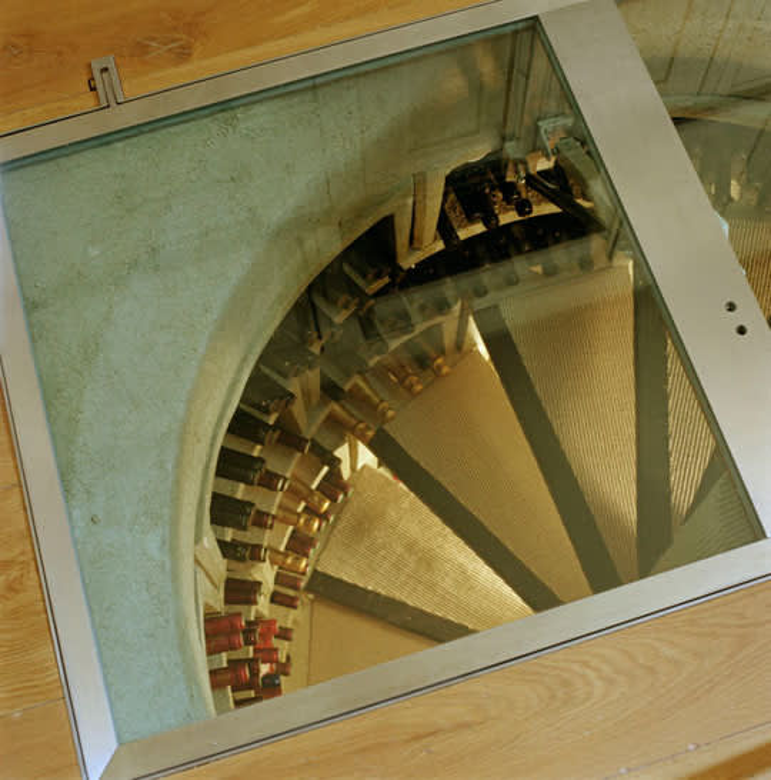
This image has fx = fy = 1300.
**Find the depth of the wine bottle at (247, 470).**
2.75 meters.

**Find the depth of the wine rack at (366, 387).**
2.81 meters.

**Find the depth of pixel (583, 209).**
2.89 meters.

